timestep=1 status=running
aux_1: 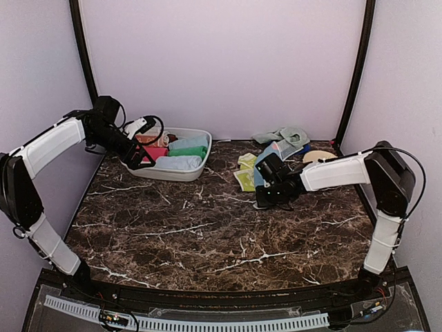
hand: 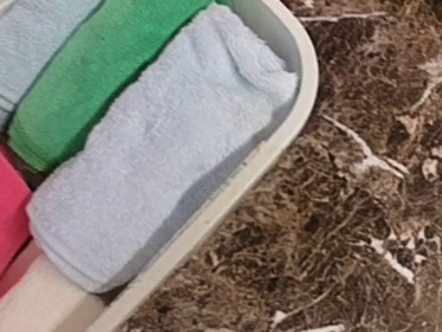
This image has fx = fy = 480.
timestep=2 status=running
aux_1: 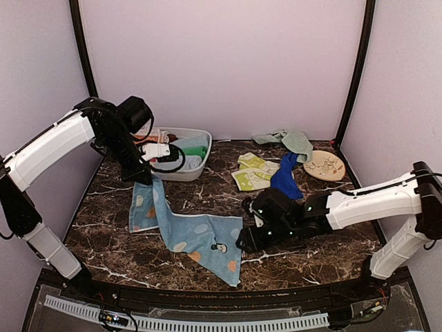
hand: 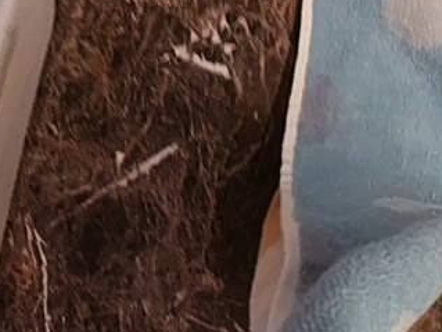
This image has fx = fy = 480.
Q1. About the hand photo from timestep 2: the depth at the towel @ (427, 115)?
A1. 245 millimetres

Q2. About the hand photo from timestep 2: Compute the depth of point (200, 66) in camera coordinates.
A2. 285 millimetres

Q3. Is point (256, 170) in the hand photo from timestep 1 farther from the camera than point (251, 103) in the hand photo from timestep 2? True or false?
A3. False

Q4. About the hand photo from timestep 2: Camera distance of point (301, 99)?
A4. 267 millimetres

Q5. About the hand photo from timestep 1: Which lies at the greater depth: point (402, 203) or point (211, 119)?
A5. Point (402, 203)

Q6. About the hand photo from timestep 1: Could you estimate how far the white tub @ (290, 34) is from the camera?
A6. 261 millimetres

